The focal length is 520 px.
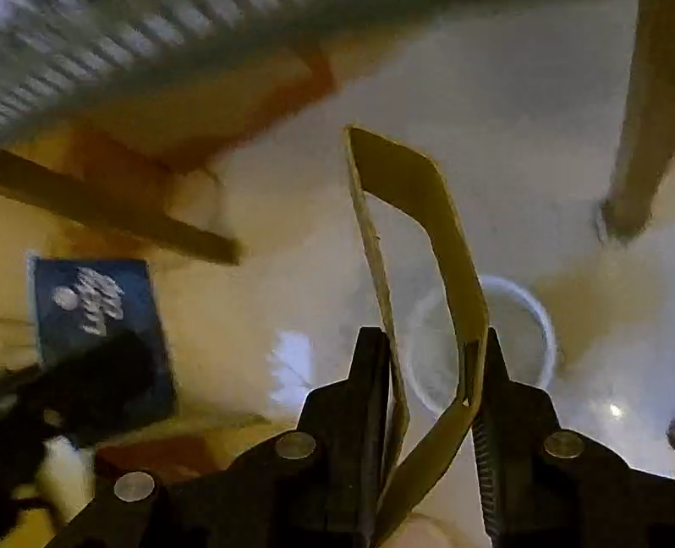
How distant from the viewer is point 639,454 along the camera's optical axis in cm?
61.1

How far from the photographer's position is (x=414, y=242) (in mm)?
791

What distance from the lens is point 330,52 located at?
35.90 inches

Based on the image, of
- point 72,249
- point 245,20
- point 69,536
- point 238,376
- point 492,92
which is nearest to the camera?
point 69,536

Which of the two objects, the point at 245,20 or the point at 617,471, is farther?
the point at 245,20

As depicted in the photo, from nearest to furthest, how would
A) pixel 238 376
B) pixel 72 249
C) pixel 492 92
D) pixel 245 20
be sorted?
1. pixel 245 20
2. pixel 492 92
3. pixel 238 376
4. pixel 72 249

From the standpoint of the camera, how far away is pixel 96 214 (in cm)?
63.9

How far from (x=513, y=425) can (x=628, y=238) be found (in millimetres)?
691

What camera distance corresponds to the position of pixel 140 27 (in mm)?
200

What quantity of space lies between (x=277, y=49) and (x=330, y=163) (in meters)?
0.66

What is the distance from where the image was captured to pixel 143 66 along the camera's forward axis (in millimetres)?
231

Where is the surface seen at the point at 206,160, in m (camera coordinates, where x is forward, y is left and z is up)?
(0.983, 0.260, 0.216)

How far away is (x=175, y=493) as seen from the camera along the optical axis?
0.259 feet

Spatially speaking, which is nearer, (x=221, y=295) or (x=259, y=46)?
(x=259, y=46)

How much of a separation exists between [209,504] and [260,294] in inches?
32.21

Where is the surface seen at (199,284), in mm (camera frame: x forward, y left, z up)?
(947, 258, -23)

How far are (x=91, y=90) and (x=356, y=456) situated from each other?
10.16 inches

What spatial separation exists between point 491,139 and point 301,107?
0.34 metres

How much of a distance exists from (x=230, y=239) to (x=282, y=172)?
0.15 m

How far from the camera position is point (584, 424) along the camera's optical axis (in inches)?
25.61

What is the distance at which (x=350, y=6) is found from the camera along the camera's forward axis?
0.18m

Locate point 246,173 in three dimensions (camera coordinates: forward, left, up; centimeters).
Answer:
(94.1, 17.0, 18.1)

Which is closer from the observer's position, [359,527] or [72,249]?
[359,527]
